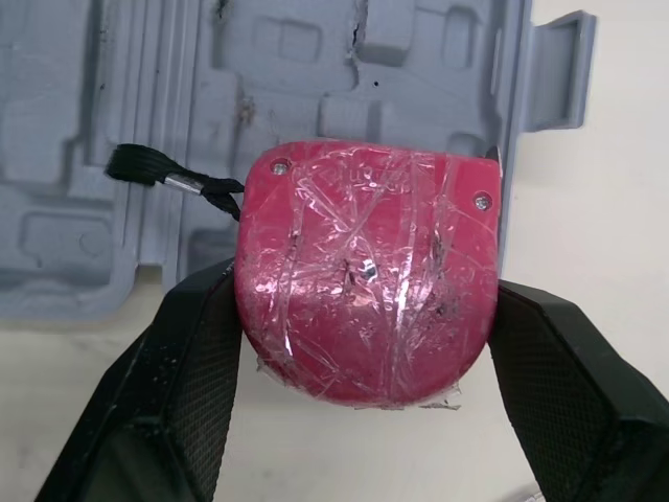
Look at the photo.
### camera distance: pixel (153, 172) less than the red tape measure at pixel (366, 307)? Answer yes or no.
no

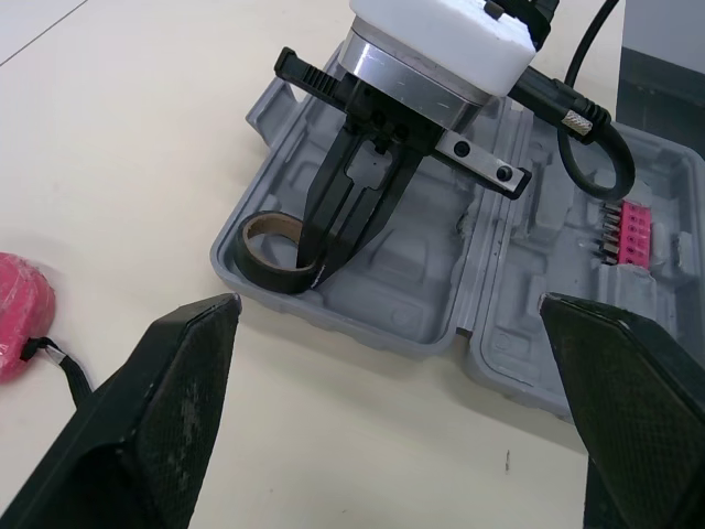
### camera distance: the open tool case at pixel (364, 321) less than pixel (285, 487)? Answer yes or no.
no

